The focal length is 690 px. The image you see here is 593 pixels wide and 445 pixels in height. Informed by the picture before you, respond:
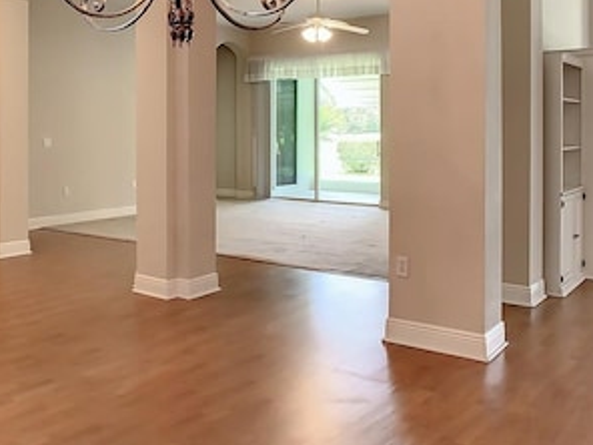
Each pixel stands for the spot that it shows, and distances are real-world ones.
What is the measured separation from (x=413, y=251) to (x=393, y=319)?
0.42 m

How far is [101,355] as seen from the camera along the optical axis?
147 inches

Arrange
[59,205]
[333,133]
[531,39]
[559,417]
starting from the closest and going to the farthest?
1. [559,417]
2. [531,39]
3. [59,205]
4. [333,133]

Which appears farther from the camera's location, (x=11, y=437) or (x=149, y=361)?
(x=149, y=361)

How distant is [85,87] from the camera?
897cm

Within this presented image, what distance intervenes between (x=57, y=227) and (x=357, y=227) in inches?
150

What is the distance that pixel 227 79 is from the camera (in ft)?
41.8

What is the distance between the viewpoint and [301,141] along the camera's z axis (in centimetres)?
1279

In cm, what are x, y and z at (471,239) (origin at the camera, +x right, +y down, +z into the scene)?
(91, 8, 398)

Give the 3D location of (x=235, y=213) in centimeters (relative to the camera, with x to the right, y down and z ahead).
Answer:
(-93, -14, 1026)

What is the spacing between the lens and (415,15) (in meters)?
4.01

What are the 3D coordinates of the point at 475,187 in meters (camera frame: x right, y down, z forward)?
(0.93, -0.20, 3.94)

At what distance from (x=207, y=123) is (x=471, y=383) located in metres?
2.64

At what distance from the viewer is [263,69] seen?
40.4 ft

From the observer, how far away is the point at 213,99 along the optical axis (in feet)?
17.3

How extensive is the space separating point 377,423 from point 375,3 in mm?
8222

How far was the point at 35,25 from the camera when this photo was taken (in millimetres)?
8161

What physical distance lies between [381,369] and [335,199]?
8.68 meters

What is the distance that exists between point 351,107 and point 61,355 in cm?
925

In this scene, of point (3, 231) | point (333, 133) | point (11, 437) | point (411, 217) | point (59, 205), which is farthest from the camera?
point (333, 133)

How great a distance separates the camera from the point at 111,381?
11.0ft

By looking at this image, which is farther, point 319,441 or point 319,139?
point 319,139
